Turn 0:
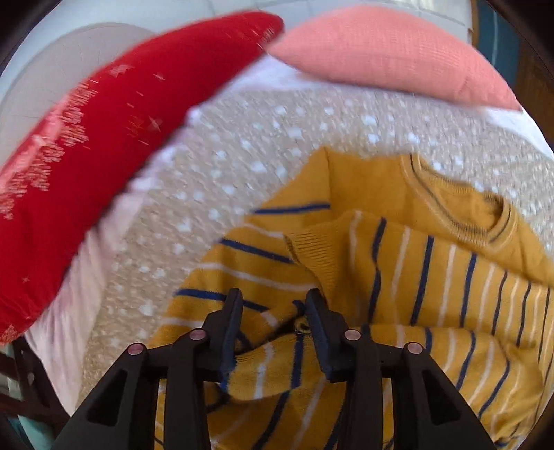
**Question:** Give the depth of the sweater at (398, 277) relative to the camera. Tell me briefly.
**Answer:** Close to 12.1 cm.

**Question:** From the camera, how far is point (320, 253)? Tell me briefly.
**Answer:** Looks like 13.3 cm.

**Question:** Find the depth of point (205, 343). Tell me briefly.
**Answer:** Approximately 7.0 cm.

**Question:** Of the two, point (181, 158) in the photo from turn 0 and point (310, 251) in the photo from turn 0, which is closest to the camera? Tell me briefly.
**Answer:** Point (310, 251) in the photo from turn 0, it seems.

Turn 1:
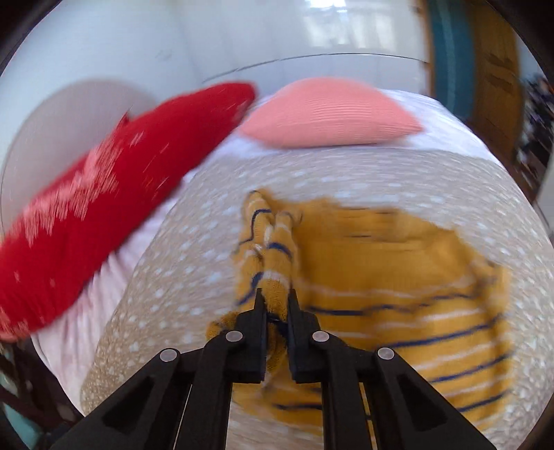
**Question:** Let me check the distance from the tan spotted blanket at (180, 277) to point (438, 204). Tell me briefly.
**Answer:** Roughly 41.6 cm.

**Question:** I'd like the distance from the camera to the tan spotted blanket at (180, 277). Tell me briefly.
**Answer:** Around 29.2 cm.

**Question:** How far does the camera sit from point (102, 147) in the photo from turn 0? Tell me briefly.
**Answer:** Approximately 21.3 cm.

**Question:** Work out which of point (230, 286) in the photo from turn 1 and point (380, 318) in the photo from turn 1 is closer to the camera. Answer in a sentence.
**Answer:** Point (380, 318) in the photo from turn 1 sits closer.

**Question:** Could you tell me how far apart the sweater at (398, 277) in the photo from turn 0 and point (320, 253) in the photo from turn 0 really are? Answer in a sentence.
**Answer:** They're about 5.6 cm apart.

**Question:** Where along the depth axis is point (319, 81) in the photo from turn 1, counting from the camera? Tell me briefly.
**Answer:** Maybe 40.2 cm.

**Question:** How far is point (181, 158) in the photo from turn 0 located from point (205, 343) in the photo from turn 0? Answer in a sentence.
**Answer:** It's about 26.0 cm.

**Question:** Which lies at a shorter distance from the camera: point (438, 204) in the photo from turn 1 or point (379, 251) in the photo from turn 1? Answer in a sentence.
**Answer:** Point (379, 251) in the photo from turn 1 is closer to the camera.

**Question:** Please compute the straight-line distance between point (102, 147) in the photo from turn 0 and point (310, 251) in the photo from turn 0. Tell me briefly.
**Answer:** 31.6 cm or so.

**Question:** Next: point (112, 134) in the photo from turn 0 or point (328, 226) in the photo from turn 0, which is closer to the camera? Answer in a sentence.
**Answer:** Point (328, 226) in the photo from turn 0 is closest.

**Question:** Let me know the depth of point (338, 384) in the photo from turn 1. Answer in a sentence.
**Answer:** I'd estimate 5.3 cm.

